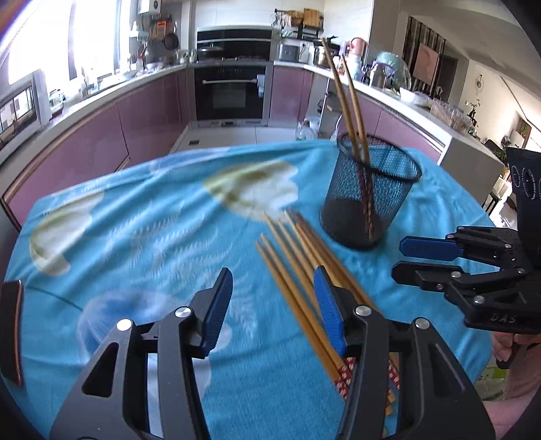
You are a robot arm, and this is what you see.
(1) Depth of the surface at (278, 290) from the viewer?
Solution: 17.2 centimetres
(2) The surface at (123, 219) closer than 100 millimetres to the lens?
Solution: No
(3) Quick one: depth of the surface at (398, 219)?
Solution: 24.9 centimetres
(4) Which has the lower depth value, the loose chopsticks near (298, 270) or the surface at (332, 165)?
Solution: The loose chopsticks near (298, 270)
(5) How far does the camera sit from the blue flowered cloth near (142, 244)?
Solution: 18.5 centimetres
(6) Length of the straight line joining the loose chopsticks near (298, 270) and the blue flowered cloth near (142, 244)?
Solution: 16.1 centimetres
